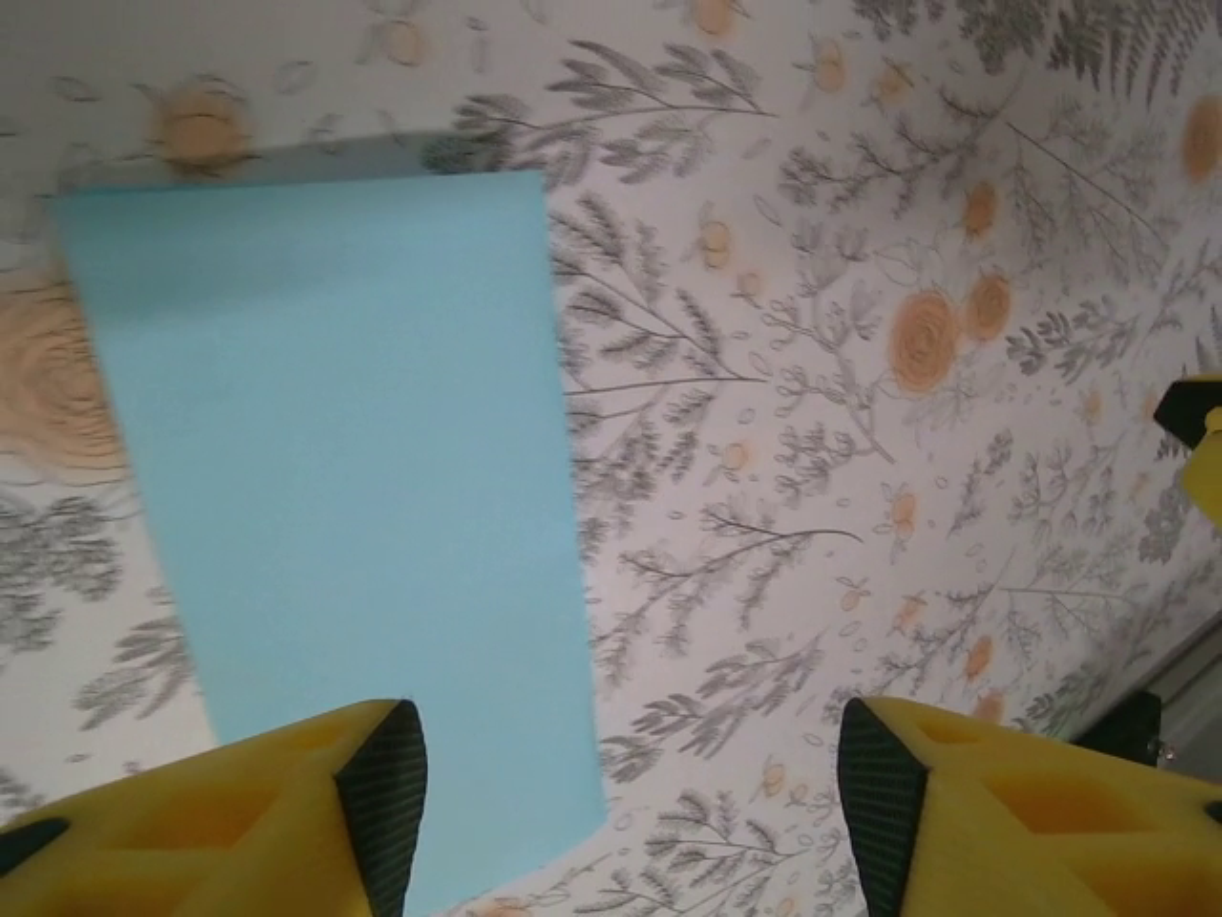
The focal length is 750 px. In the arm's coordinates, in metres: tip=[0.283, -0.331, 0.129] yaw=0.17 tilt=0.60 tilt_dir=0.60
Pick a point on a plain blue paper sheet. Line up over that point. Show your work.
Plain blue paper sheet: at (329, 354)
Where the gripper would land: (390, 518)
Gap right in the picture: about -0.011 m
Gap up in the picture: about 0.042 m
Picture right, in the arm's axes = (cos(yaw), sin(yaw)) = (cos(0.17), sin(0.17)) = (0.986, 0.169)
Picture up, in the arm's axes = (-sin(yaw), cos(yaw)) = (-0.169, 0.986)
Move = gap right * picture right + gap up * picture up = -0.011 * (0.986, 0.169) + 0.042 * (-0.169, 0.986) = (-0.018, 0.040) m
Goal = tip + move = (0.283, -0.331) + (-0.018, 0.040) = (0.265, -0.291) m
Distance to move = sqrt((-0.018)^2 + 0.040^2) = 0.044 m
Lined up to begin with (within 0.02 m)? 0.044 >= 0.02, so no
